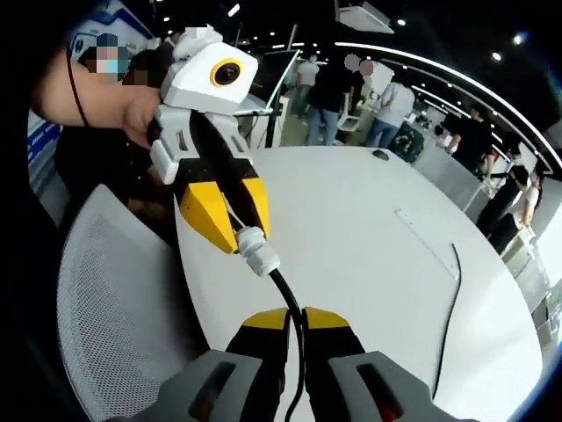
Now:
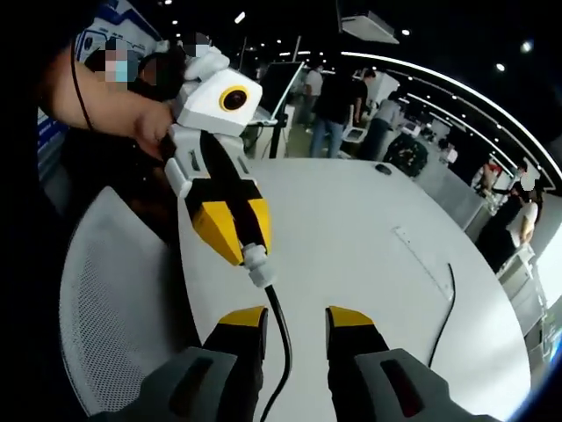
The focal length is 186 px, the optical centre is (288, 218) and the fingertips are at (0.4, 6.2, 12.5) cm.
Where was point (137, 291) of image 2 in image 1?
[137, 292]
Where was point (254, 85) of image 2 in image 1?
[248, 57]
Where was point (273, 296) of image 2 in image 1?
[281, 282]
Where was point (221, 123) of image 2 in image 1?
[213, 101]
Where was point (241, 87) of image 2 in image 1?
[234, 59]
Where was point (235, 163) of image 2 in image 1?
[228, 142]
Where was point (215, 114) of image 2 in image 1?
[206, 91]
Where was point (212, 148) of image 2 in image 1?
[202, 127]
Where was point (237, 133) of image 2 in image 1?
[230, 111]
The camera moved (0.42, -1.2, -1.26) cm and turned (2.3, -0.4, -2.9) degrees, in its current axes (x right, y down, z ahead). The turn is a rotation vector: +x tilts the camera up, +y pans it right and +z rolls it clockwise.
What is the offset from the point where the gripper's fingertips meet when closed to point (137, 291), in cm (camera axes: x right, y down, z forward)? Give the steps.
Match in image 1: (137, 292)
Lens distortion: too large to triangulate
Depth by eye ≈ 20.9 cm
Right of the camera ≈ -24.6 cm
Down from the camera ≈ 11.9 cm
Offset = (right, down, depth) - fingertips = (-24.6, 11.9, 20.9) - (0.4, 6.2, 12.5) = (-25.0, 5.7, 8.4) cm
Between the fingers? no
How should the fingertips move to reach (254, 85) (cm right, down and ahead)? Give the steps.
Match in image 1: (248, 57)
Lens distortion: too large to triangulate
Depth by eye ≈ 14.0 cm
Right of the camera ≈ -3.3 cm
Down from the camera ≈ -12.4 cm
Offset = (right, down, depth) - fingertips = (-3.3, -12.4, 14.0) - (0.4, 6.2, 12.5) = (-3.7, -18.6, 1.5) cm
Between the fingers? no
